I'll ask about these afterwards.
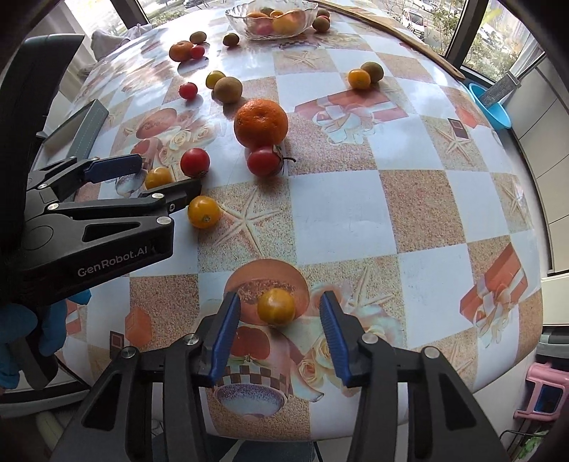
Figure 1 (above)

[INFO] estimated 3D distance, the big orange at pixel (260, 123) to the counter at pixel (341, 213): 8.0 cm
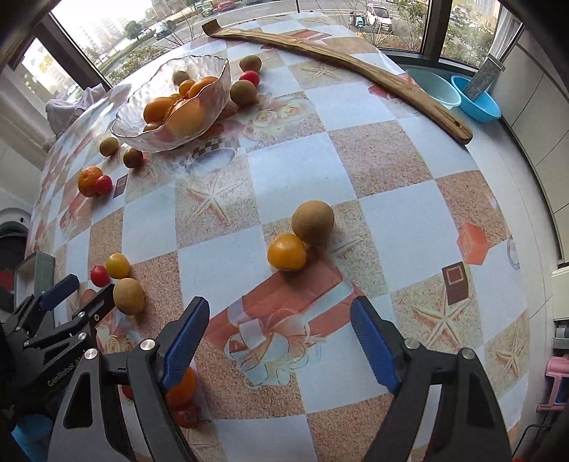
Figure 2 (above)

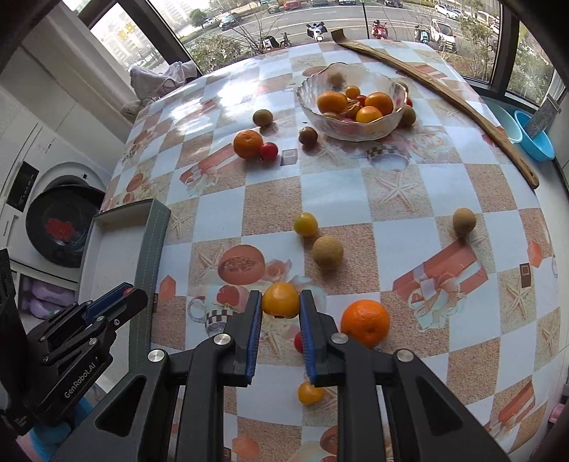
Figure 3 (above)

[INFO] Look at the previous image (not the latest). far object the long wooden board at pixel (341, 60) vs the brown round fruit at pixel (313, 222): the long wooden board
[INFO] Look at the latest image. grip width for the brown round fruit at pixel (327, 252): 2.9 cm
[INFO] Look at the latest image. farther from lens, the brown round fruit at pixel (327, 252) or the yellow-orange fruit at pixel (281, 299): the brown round fruit
